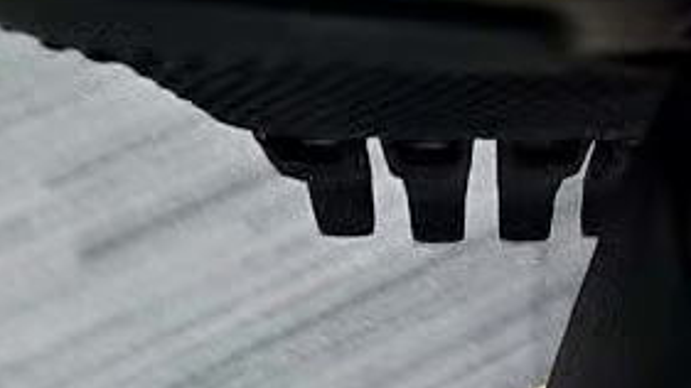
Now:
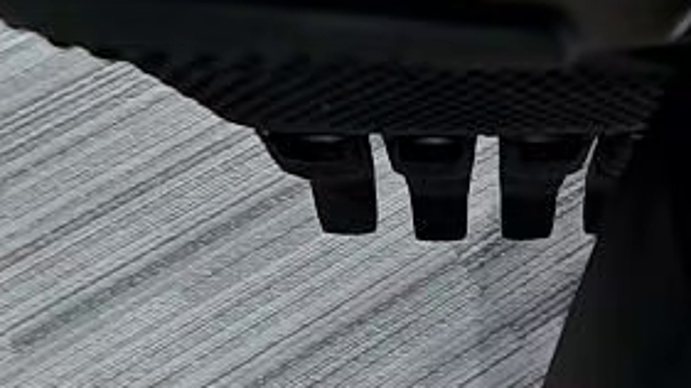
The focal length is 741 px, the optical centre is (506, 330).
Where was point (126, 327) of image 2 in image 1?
[189, 252]
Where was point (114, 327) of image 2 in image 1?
[177, 251]
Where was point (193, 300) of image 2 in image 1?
[255, 233]
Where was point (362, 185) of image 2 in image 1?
on the gripper
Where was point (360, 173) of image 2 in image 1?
on the gripper
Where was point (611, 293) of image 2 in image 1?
on the gripper
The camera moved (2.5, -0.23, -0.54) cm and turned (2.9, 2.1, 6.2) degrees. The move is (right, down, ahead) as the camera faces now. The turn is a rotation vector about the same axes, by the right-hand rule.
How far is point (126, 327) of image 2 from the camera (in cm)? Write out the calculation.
Same point in image 1: (189, 252)
Lens distortion: small
Corrected for the turn = (189, 252) rotated by (-2.9, -2.1, -6.2) degrees = (153, 325)
Shift in x = 153 − 126 = 27 px
Pixels from centre = 153 − 506 = -353 px
Depth = (focal length × move right − pixels from centre × move ahead) / shift = (741 × 2.5 − (-353) × (-0.54)) / 27 = (1852.5 − 190.62) / 27 = 1661.88 / 27 = 61.6 cm
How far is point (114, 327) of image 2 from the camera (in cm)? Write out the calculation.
Same point in image 1: (177, 251)
Lens distortion: small
Corrected for the turn = (177, 251) rotated by (-2.9, -2.1, -6.2) degrees = (140, 326)
Shift in x = 140 − 114 = 26 px
Pixels from centre = 140 − 506 = -366 px
Depth = (focal length × move right − pixels from centre × move ahead) / shift = (741 × 2.5 − (-366) × (-0.54)) / 26 = (1852.5 − 197.64) / 26 = 1654.86 / 26 = 63.6 cm
